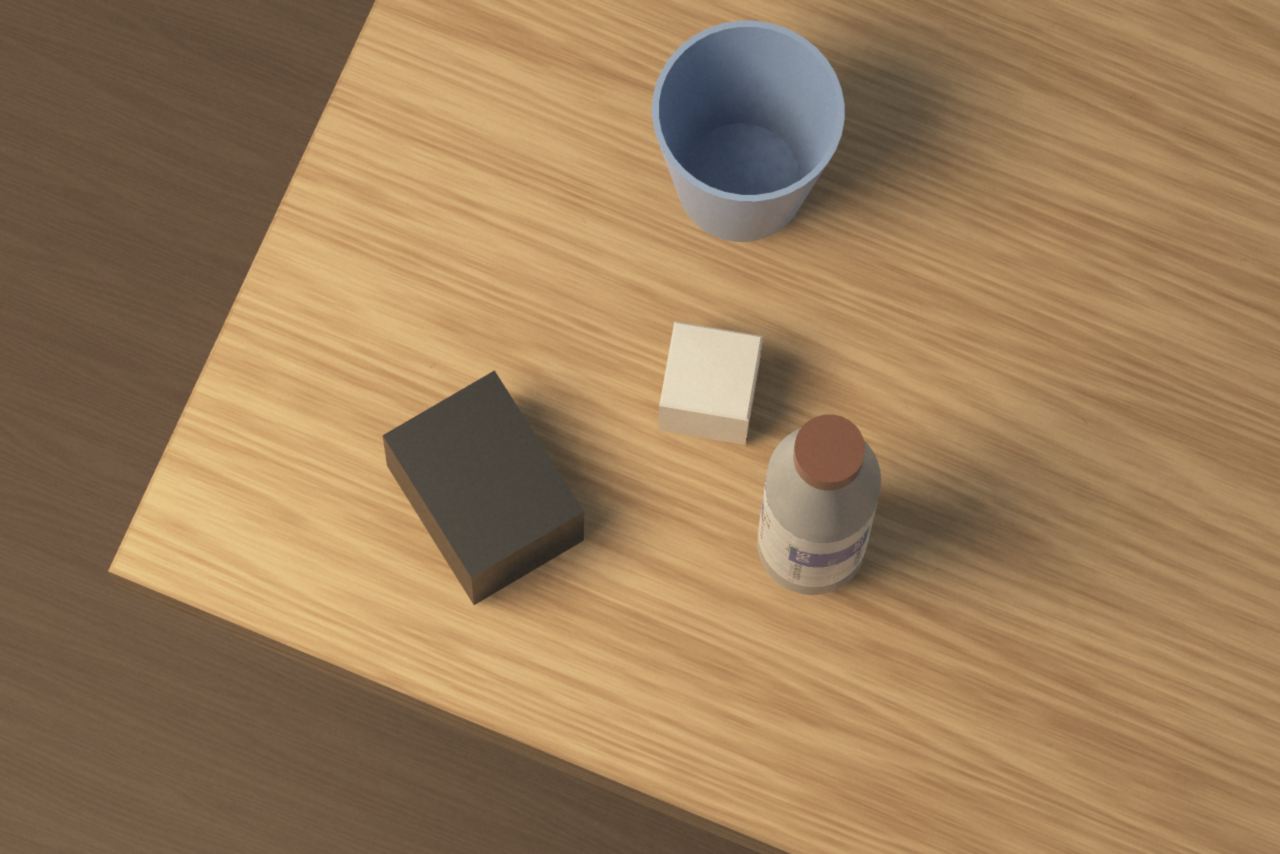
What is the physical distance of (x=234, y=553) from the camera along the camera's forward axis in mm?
2042

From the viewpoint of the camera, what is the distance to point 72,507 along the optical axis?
2.75 m

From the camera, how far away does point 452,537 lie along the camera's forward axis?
1994 mm

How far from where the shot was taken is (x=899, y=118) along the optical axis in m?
2.11

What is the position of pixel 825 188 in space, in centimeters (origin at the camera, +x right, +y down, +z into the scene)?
(8.7, -11.1, 209.6)

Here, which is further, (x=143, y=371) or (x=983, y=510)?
(x=143, y=371)

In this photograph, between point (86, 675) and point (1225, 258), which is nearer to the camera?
point (1225, 258)

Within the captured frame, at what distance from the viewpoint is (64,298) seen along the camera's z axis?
278.7 cm

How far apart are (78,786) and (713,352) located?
80.6 centimetres

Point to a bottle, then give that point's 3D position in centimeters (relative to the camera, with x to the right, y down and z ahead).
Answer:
(818, 506), at (7.6, 3.4, 192.2)

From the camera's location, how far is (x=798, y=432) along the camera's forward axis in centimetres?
190.1

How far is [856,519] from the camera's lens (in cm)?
193.6

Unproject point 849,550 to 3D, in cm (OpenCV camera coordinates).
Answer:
(9.2, 5.4, 197.9)

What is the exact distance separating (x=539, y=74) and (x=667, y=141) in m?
0.10

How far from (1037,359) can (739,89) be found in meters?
0.19

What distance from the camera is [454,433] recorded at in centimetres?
200.8

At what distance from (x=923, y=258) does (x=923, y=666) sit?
19.5 centimetres

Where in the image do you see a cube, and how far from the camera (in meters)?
(709, 383), 2.025 meters
